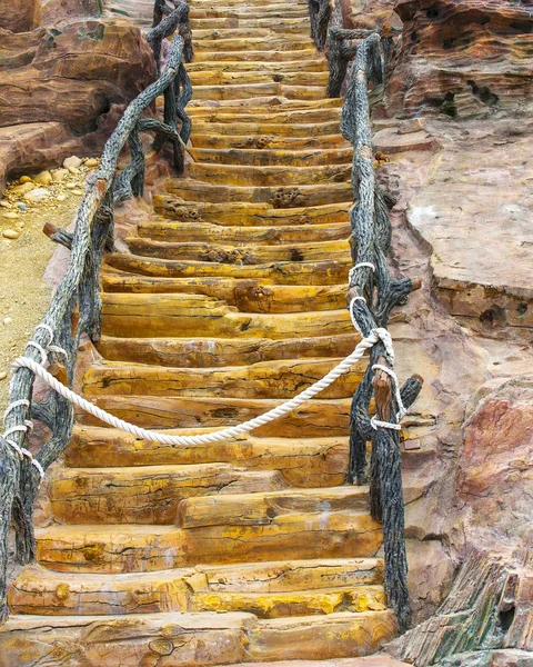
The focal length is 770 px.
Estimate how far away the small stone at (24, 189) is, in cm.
620.9
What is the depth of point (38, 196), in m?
6.098
